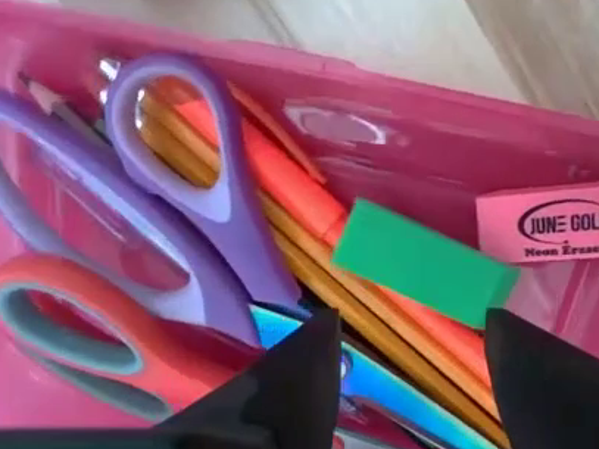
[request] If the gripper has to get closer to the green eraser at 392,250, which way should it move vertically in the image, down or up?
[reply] up
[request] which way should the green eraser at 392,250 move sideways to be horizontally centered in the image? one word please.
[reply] left
